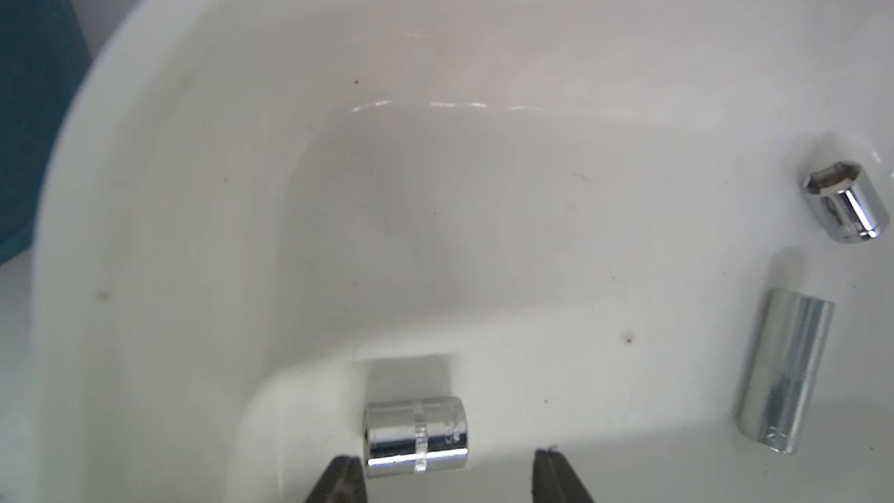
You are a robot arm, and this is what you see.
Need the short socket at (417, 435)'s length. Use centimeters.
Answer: Maybe 2.8 centimeters.
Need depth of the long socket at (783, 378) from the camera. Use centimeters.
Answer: That's 14.5 centimeters.
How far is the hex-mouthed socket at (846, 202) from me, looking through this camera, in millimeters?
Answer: Somewhere near 138 millimeters.
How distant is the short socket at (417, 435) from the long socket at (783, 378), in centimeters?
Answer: Roughly 11.8 centimeters in a straight line.
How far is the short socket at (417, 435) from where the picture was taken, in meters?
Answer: It's about 0.120 meters away.
